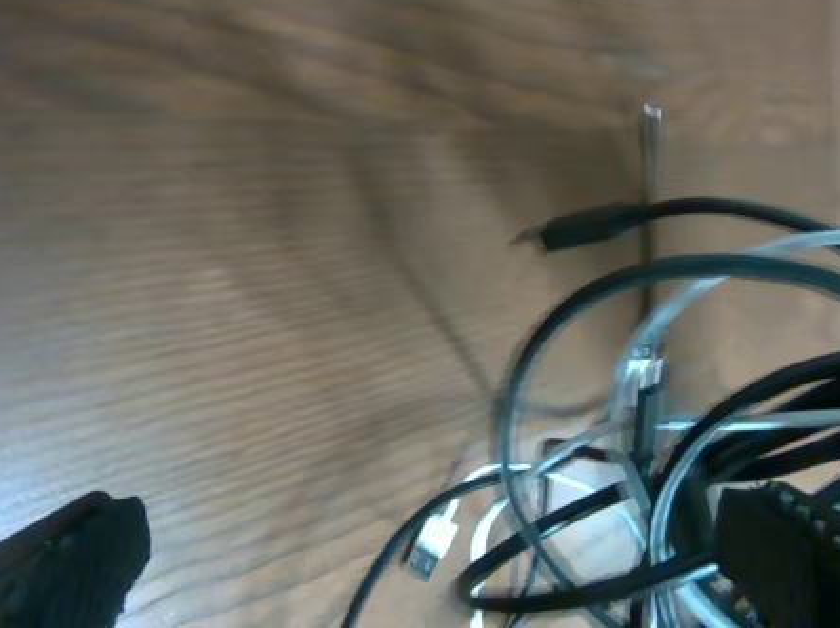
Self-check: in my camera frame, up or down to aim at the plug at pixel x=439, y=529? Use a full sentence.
In the wrist camera image, pointing straight at the plug at pixel x=439, y=529 requires the gripper to move down.
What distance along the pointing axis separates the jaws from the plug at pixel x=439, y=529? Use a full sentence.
The axial distance from the jaws to the plug at pixel x=439, y=529 is 0.137 m.
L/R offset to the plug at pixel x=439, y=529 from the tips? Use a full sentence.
The sideways correction needed to align the end effector with the plug at pixel x=439, y=529 is 0.005 m to the right.
